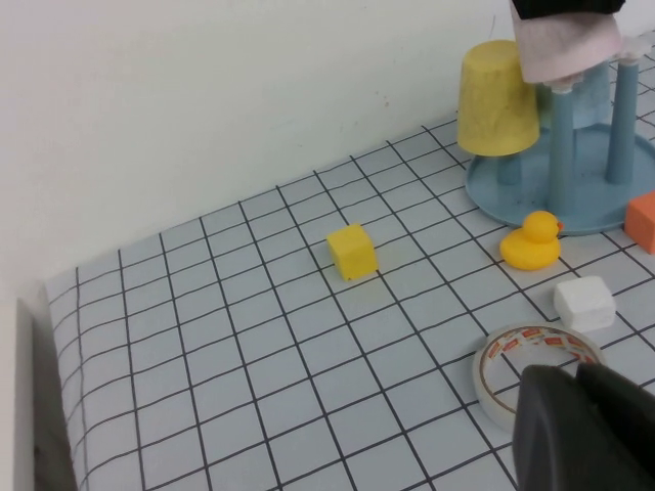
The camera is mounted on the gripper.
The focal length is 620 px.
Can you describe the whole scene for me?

A white surface with black grid lines sits in front of a plain pale wall. A yellow block, a yellow toy duck, a white block, an orange block and a white ring-shaped item are spread over the middle and right side. At the upper right, a blue stand with upright pegs holds upside-down cups, and dark gripper parts show at the edges of the view.

What is the distance between the camera and point <444, 384>?

18.6 inches

How much distance separates the camera from point <473, 302>?

20.8 inches

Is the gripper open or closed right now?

It looks open, with its dark parts well apart at the top and bottom right.

How far from the camera would you say point <261, 29> is?

24.4 inches

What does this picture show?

It shows a white surface marked with a black grid, holding a rubber duck, a few small blocks, a white ring-shaped object and a blue stand with cups on it.

